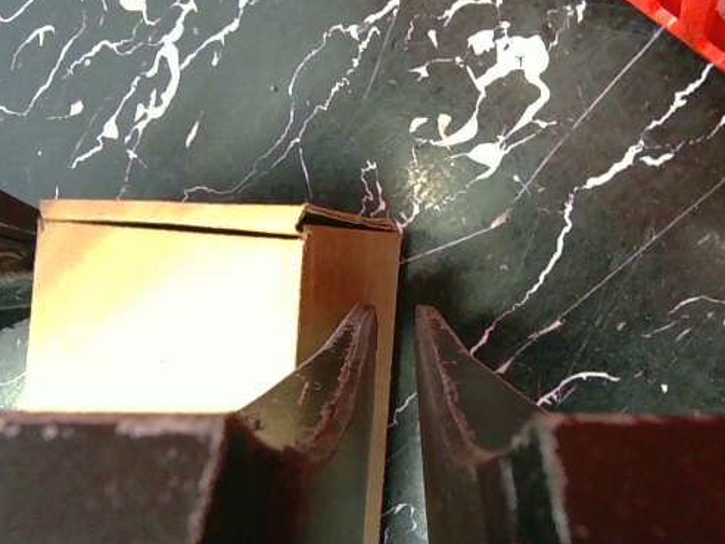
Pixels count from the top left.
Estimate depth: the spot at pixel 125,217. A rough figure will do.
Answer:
15 centimeters, roughly.
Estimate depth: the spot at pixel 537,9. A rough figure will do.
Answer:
16 centimeters, roughly.
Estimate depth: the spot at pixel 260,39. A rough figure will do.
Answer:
20 centimeters, roughly.
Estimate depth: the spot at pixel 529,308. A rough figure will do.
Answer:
16 centimeters, roughly.
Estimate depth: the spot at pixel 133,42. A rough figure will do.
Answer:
22 centimeters, roughly.
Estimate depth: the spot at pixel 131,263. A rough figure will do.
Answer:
15 centimeters, roughly.
